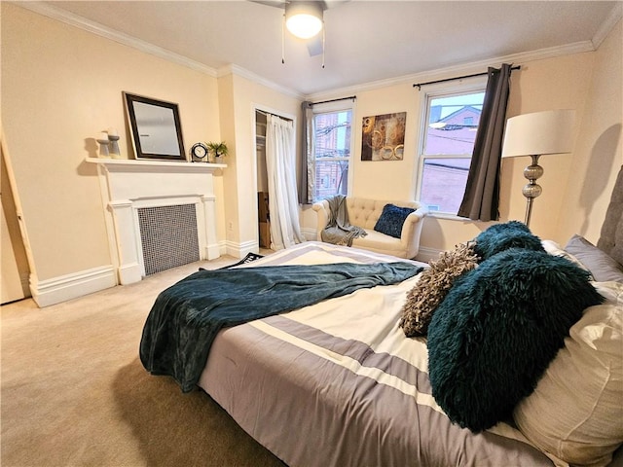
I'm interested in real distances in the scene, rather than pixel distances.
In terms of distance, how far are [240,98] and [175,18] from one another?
1.16 m

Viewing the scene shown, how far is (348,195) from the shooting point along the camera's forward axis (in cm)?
424

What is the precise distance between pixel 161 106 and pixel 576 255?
12.2ft

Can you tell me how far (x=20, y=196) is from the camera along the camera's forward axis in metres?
2.14

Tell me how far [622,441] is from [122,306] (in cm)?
294

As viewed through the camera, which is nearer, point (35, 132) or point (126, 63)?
point (35, 132)

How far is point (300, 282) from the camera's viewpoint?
4.91 feet

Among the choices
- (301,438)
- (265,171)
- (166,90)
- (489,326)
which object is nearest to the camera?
(489,326)

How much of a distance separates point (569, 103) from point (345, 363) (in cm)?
355

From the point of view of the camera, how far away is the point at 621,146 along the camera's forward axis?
6.16 feet

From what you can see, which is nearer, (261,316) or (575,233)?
(261,316)

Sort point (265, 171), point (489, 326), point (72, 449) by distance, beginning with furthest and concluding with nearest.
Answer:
point (265, 171) → point (72, 449) → point (489, 326)

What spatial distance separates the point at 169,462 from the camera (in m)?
1.09

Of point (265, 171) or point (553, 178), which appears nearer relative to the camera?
point (553, 178)

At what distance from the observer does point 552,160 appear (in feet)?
9.21

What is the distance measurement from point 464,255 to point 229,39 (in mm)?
2897

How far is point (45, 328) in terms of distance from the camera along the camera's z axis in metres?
1.99

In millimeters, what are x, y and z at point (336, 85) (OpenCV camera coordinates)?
(362, -2167, 3795)

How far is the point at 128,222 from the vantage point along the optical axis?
8.91 ft

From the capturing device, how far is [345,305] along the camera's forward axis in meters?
1.30

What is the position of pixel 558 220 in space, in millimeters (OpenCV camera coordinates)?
(2736, -146, 2883)

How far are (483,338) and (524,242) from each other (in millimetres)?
640

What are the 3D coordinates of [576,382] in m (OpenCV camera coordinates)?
(0.59, 0.33, 0.58)
